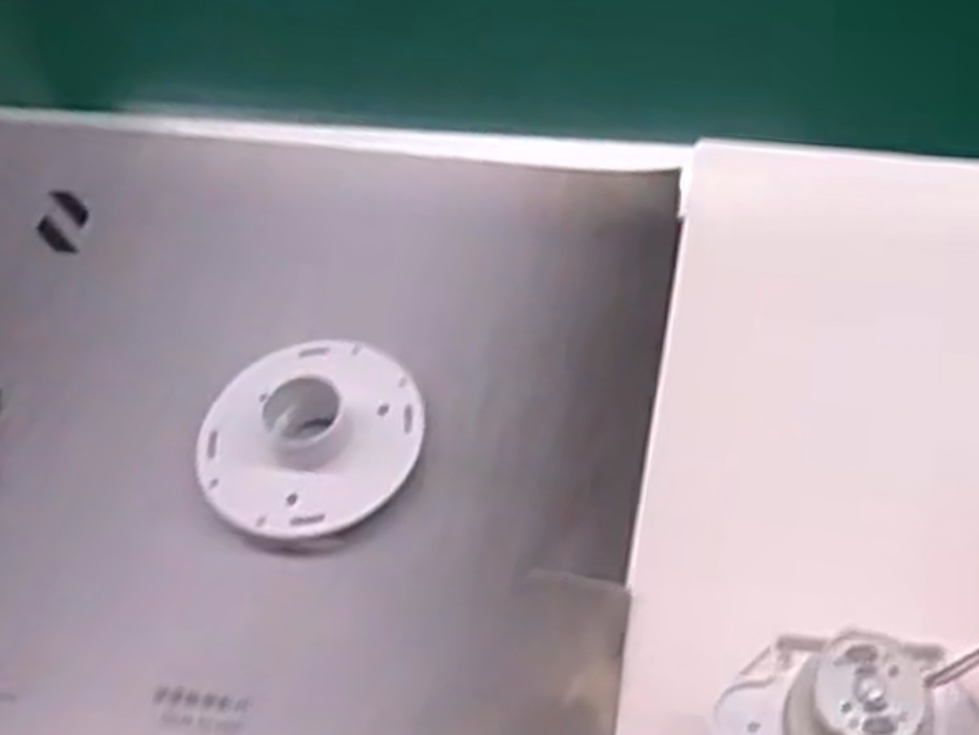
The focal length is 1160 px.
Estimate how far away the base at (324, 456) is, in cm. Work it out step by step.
Opposite edges: (194, 445), (423, 445)
True span ≈ 7.4 cm
Span in the image = 423 - 194 = 229 px
Distance = focal length * true span / span in the image = 1160 * 7.4 / 229 = 37.5 cm
